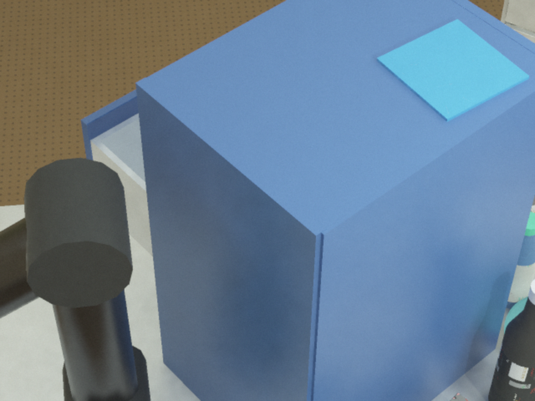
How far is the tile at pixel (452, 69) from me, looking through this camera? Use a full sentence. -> Seen from the camera, the tile at pixel (452, 69) lies at a depth of 1.21 m.
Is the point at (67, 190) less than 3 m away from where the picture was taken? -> yes
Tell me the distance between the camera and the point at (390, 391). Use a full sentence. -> The photo places the point at (390, 391) at a depth of 1.41 m.
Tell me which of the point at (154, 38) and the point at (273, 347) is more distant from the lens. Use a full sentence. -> Between the point at (154, 38) and the point at (273, 347), the object deeper in the scene is the point at (154, 38).
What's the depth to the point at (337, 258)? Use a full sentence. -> In camera coordinates, the point at (337, 258) has a depth of 1.11 m.
